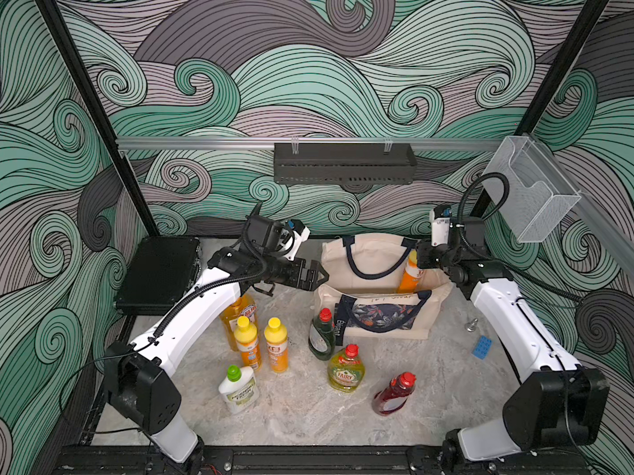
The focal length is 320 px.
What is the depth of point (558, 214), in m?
0.776
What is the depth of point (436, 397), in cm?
85.7
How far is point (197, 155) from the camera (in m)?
1.028
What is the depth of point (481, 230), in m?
0.614
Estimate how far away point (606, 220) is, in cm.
69.2
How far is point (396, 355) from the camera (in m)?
0.929
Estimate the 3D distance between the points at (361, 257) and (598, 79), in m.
0.670
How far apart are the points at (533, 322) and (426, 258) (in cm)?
29.1
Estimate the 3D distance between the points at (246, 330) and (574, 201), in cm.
81.6
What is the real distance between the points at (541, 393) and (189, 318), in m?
0.488
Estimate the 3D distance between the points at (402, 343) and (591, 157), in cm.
63.8
